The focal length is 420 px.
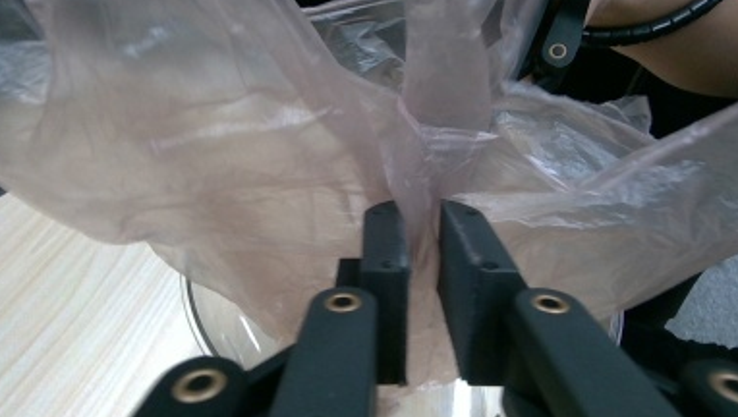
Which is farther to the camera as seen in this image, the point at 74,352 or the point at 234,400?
the point at 74,352

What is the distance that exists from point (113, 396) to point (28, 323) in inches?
3.74

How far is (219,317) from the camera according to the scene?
314 millimetres

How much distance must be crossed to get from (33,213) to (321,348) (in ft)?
1.412

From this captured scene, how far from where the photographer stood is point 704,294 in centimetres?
111.7

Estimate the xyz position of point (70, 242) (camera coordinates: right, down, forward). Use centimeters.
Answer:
(-25.0, 2.8, 35.7)

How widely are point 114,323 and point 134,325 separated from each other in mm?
15

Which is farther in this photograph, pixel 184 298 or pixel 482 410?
pixel 184 298

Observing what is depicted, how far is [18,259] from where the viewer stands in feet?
1.125

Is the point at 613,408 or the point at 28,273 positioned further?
the point at 28,273

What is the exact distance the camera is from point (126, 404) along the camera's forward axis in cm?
26.8

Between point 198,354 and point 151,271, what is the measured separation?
88 millimetres

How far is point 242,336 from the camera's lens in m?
0.303

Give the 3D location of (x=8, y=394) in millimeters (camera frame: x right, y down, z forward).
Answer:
(-226, 117, 270)

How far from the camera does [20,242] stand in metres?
0.355

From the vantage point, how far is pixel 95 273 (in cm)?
33.7

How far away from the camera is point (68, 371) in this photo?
28.1 centimetres

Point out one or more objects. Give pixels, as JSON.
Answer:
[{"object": "film", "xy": [418, 222]}]
